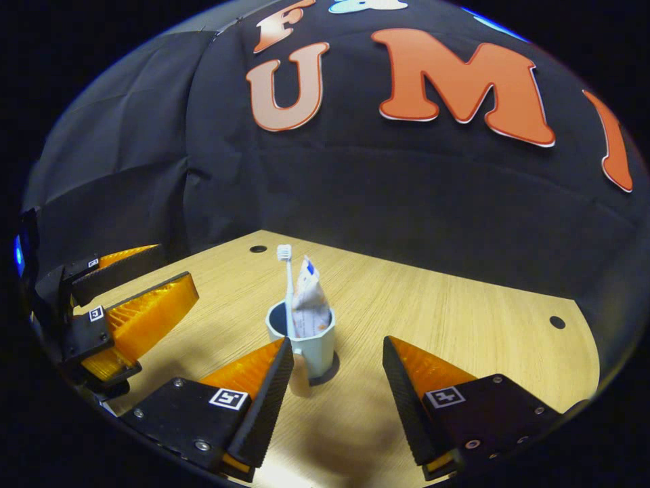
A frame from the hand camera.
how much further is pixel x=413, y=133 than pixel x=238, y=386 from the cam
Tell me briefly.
Around 0.298 metres, I think.
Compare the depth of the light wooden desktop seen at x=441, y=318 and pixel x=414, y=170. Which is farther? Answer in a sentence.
Pixel x=414, y=170 is further away.
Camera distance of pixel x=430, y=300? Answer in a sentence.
It's roughly 0.401 metres from the lens.
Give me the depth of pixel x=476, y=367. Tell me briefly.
Somewhere near 0.223 metres.
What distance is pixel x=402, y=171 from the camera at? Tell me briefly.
About 0.424 metres.
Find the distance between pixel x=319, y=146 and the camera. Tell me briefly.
Close to 0.503 metres.
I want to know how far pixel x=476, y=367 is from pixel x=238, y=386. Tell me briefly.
Straight line: 0.329 metres.
